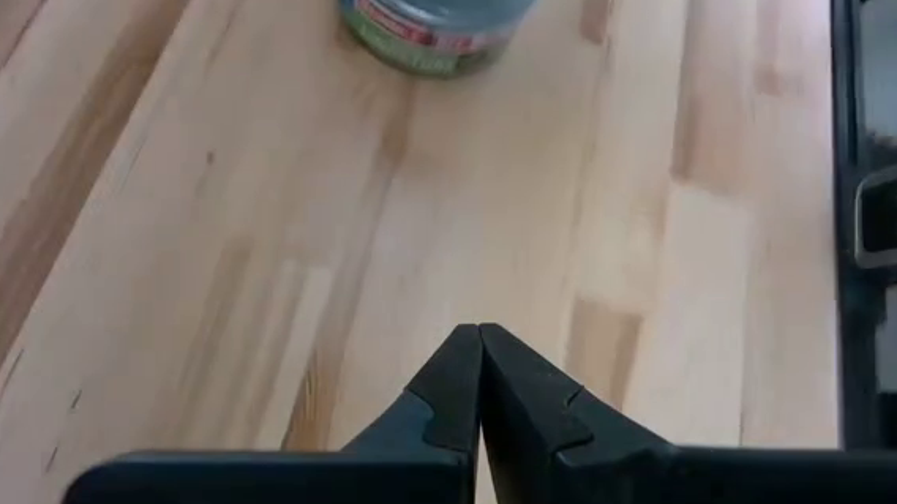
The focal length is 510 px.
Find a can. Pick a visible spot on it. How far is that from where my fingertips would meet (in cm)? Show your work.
Where the fingertips would meet: pixel (483, 350), depth ~ 11.0 cm
Can: pixel (441, 10), depth ~ 19.1 cm
Forward = object depth - fingertip depth = 19.1 - 11.0 = 8.1 cm
Right of the fingertips ~ -0.8 cm
Down from the fingertips ~ -11.3 cm
Straight-line distance = sqrt(forward**2 + right**2 + down**2) = sqrt(8.1**2 + (-0.8)**2 + (-11.3)**2) = 13.9 cm
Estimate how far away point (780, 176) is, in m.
0.25
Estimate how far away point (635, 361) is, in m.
0.21
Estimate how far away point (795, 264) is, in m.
0.24
